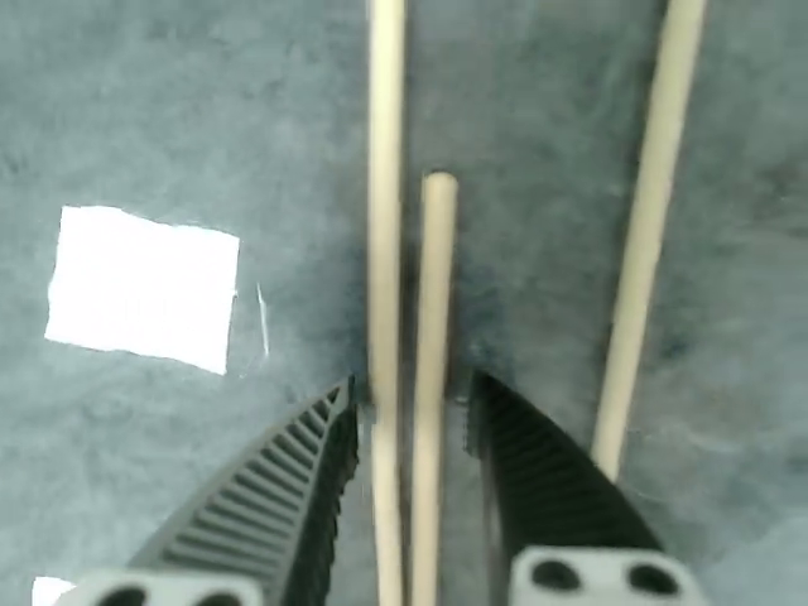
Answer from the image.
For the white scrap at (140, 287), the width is 3.3 centimetres.
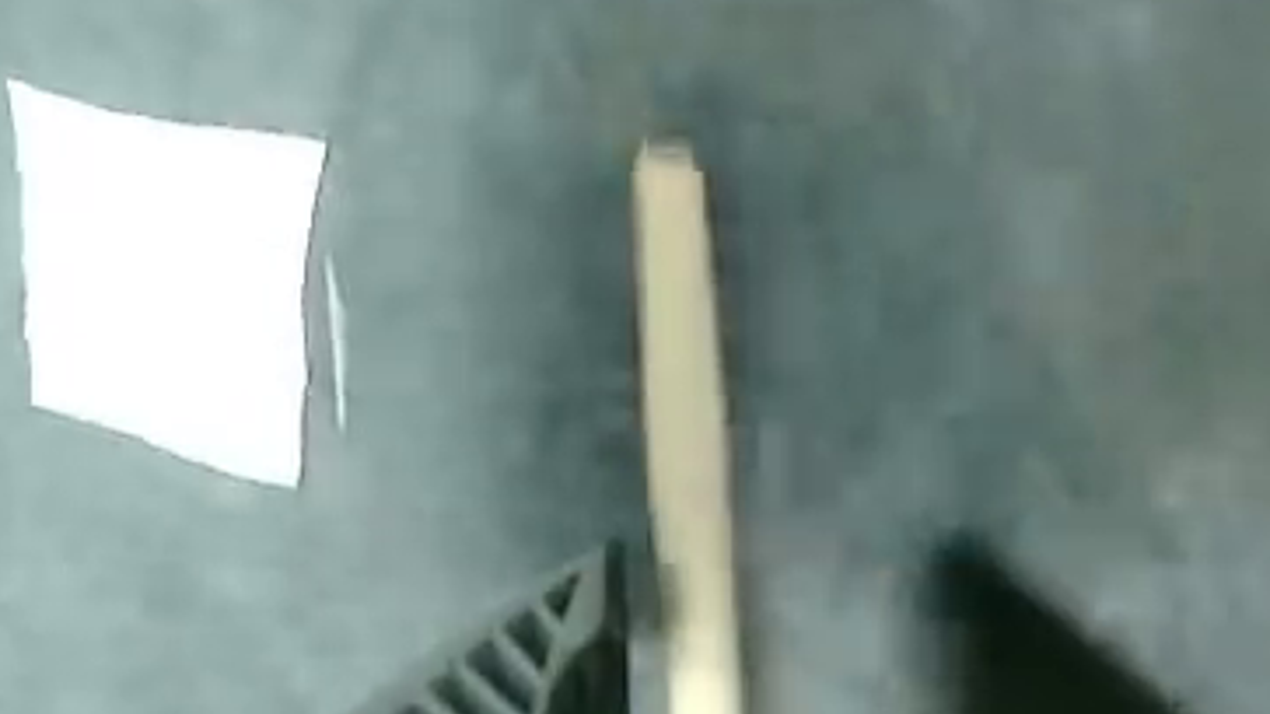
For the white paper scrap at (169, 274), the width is 2.0 centimetres.
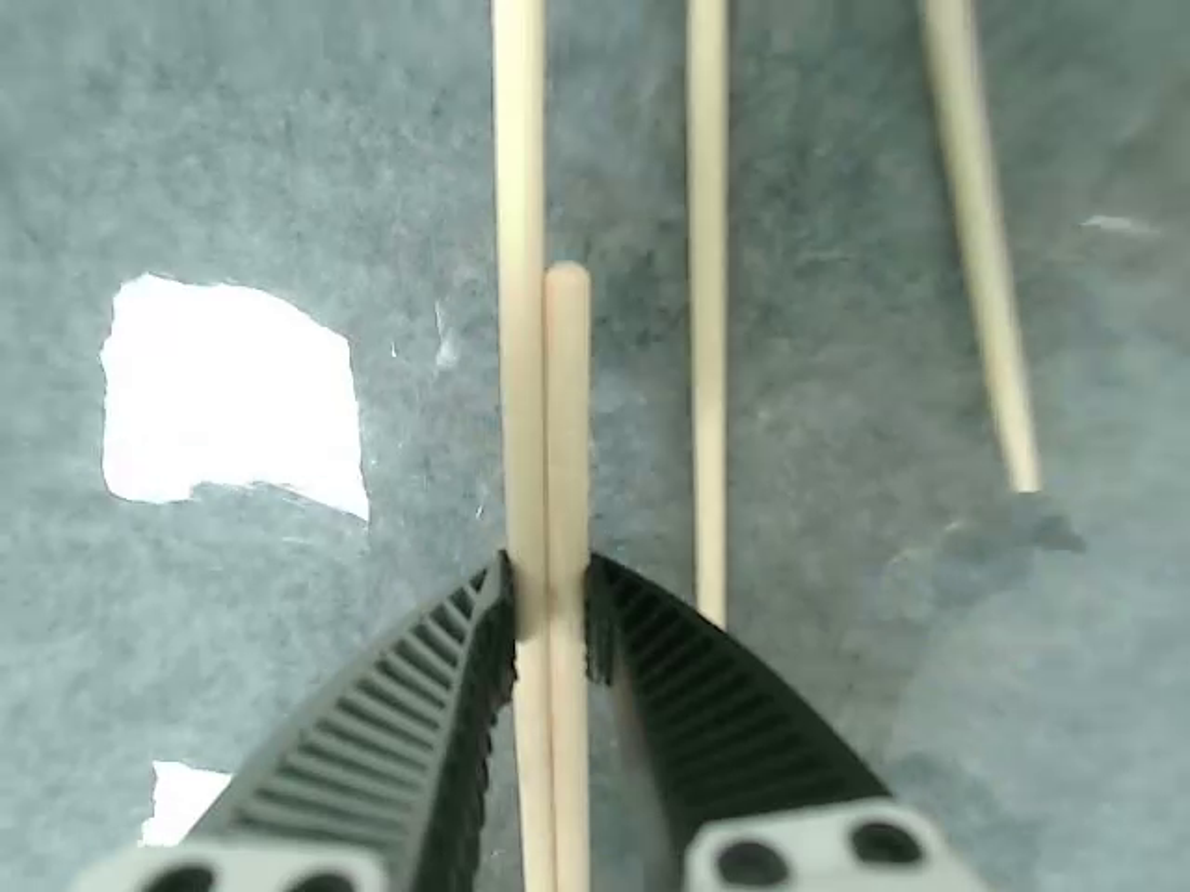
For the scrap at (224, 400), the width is 4.6 centimetres.
